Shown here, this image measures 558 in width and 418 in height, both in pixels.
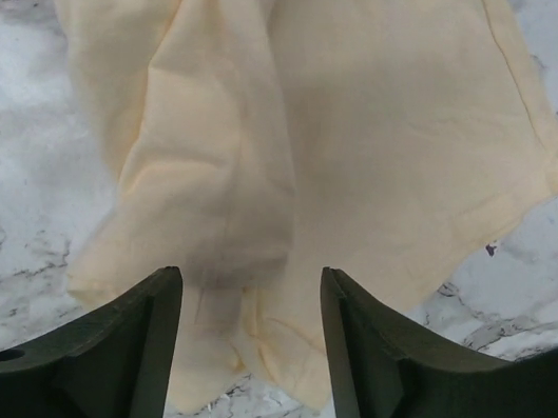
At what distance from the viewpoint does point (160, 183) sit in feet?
0.508

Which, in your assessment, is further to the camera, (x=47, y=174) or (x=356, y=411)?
(x=47, y=174)

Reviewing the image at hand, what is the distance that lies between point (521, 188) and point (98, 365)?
0.732 ft

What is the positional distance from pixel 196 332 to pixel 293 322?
0.050 m

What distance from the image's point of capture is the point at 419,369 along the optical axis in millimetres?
58

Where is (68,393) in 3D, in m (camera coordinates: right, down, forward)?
(-0.032, 0.028, 0.061)

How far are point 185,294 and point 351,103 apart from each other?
0.379ft

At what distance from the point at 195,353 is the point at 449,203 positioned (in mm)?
148

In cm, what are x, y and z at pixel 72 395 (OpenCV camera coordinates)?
(-3.2, 2.9, 6.2)

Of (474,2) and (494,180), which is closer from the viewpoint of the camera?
(474,2)

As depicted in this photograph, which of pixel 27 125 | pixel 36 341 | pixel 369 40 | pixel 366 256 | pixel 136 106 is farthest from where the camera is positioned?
pixel 366 256

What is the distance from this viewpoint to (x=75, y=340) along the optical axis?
0.080 metres

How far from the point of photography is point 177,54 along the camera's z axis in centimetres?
13.8

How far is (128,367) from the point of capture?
0.283 feet

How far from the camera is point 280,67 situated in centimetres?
18.5

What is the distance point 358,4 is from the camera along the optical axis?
0.186 metres

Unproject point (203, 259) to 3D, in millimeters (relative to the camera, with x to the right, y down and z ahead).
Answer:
(-32, 21, 171)

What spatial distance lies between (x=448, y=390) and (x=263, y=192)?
0.126 meters

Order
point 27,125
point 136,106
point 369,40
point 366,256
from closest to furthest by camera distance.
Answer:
point 136,106 → point 27,125 → point 369,40 → point 366,256

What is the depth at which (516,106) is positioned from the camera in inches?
8.30

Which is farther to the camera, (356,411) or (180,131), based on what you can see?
(180,131)

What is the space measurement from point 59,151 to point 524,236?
0.782 ft

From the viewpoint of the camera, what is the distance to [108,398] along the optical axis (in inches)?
2.99
